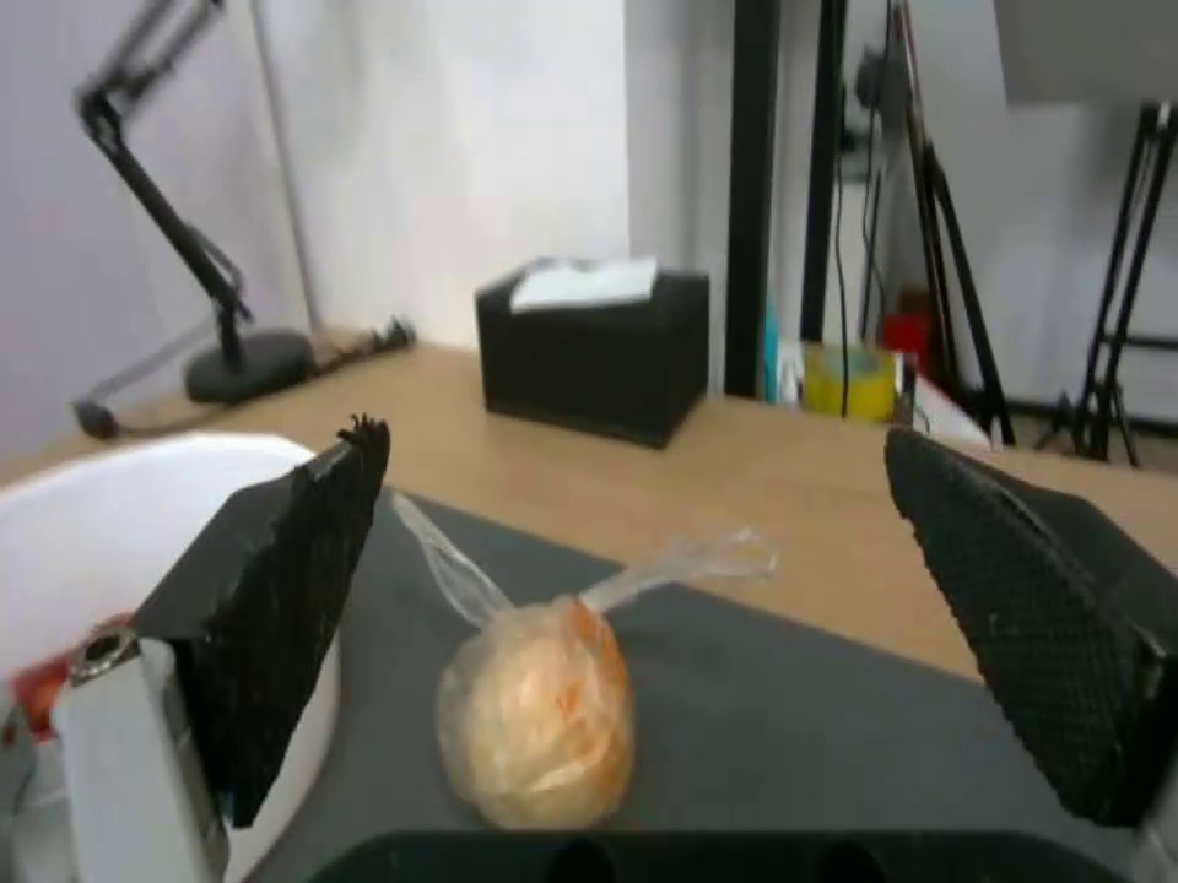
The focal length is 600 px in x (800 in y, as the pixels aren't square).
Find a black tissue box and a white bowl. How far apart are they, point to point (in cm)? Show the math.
Black tissue box: pixel (619, 372), depth ≈ 52.2 cm
White bowl: pixel (96, 529), depth ≈ 33.9 cm
Gap across the image ≈ 31.9 cm
Depth gap = 52.2 − 33.9 = 18.3 cm
Straight-line distance = √(gap across the image² + depth gap²) = √(31.9² + 18.3²) = 36.8 cm
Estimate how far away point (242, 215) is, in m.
0.853
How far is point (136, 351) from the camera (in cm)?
101.0
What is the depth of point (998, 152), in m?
2.160
